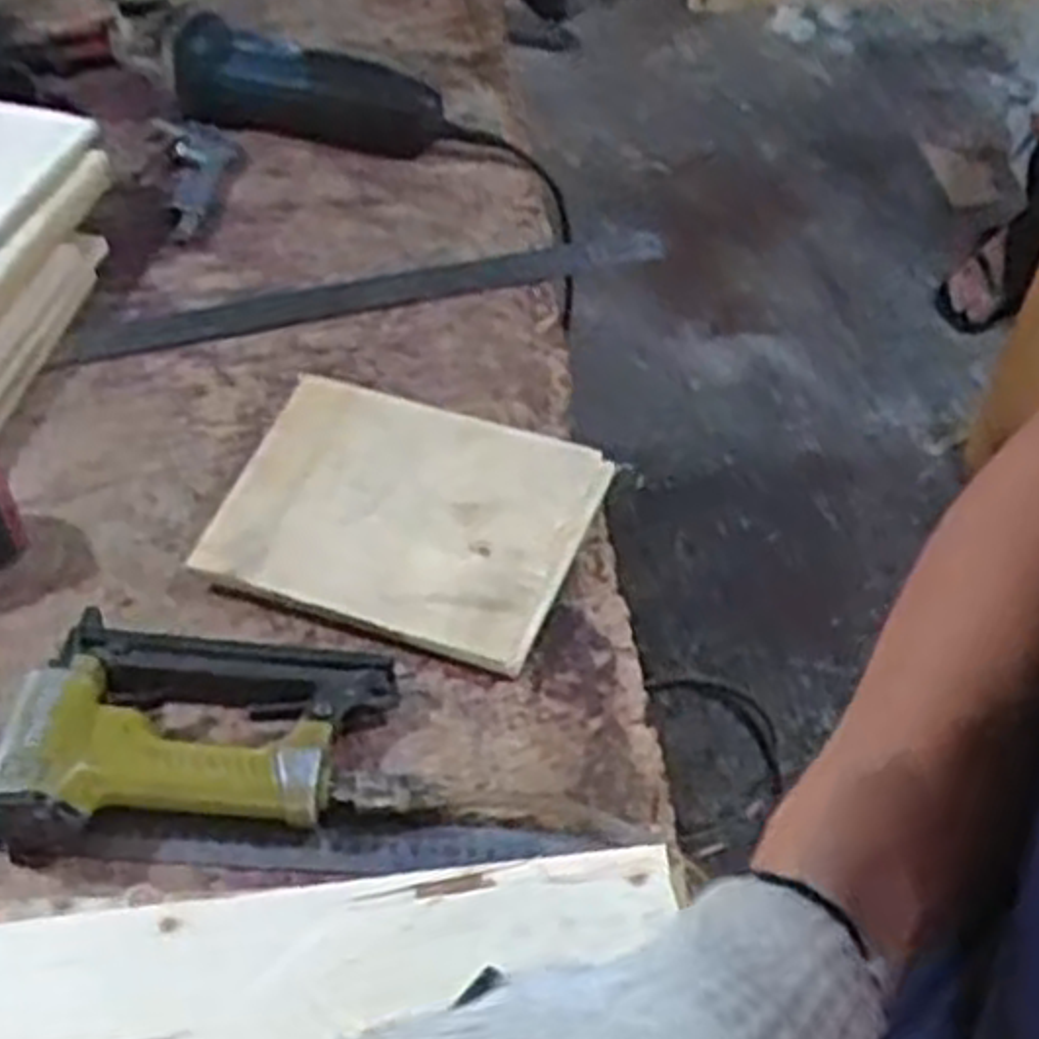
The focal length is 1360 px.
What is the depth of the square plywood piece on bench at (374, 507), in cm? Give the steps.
Opposite edges: (244, 464), (569, 570)
Actual span ≈ 20.8 cm
Span in the image = √((569 − 244)² + (570 − 464)²) = 342 px
Distance from the camera = focal length × actual span / span in the image = 1360 × 20.8 / 342 = 82.7 cm
